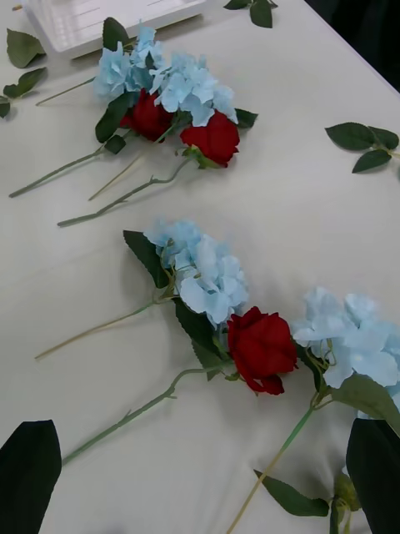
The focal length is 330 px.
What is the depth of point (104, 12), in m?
0.741
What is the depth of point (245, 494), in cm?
33.3
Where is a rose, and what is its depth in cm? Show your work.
Position in the image: (260, 348)
Endpoints: (248, 310), (278, 394)
Apparent span = sqrt((278 - 248)^2 + (394 - 310)^2) = 89 px
Real span ≈ 9.3 cm
Depth = focal length * real span / apparent span = 330 * 9.3 / 89 = 34.5 cm
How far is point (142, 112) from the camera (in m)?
0.514
